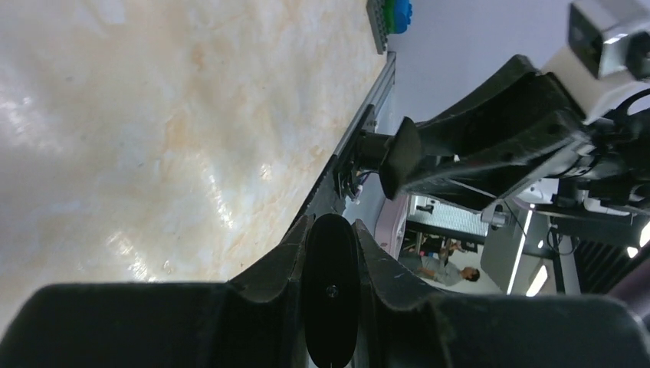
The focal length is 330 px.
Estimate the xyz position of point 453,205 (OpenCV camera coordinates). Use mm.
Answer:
(104, 18, 279)

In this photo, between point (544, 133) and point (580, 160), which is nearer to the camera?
point (544, 133)

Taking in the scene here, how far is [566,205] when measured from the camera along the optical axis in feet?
1.845

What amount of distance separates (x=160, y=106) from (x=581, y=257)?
5.354m

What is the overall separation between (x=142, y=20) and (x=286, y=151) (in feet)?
0.599

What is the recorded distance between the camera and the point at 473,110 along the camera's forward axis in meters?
0.262

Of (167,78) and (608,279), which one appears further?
(608,279)

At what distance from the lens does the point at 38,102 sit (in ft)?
0.403

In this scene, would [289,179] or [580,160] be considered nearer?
[580,160]

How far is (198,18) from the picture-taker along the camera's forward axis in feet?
0.618

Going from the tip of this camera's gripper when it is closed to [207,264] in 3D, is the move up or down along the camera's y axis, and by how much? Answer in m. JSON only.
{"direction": "down", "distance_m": 0.038}

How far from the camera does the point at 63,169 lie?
0.135 meters

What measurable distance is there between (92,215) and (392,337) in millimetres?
153

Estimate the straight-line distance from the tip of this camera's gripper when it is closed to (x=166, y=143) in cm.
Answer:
10.6

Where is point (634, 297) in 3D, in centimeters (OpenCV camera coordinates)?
(293.9, 110.0, 317.0)

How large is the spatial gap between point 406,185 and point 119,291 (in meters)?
0.235

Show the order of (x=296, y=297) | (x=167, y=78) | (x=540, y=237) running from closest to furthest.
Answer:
1. (x=296, y=297)
2. (x=167, y=78)
3. (x=540, y=237)

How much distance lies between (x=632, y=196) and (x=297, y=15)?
344 millimetres

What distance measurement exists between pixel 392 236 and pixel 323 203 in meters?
0.468

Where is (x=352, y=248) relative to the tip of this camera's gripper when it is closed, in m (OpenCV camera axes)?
(0.007, 0.002, -0.042)

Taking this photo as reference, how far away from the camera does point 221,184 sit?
237 mm

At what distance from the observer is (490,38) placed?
0.654m

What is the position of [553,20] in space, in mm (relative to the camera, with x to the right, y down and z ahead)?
(408, -299, 598)

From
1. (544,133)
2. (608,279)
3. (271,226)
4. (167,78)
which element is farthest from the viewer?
(608,279)

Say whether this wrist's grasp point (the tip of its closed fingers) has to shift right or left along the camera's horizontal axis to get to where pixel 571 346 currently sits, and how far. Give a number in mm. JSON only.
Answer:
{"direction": "right", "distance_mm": 23}

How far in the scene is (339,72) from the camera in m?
0.428

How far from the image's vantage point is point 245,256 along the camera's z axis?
0.943ft
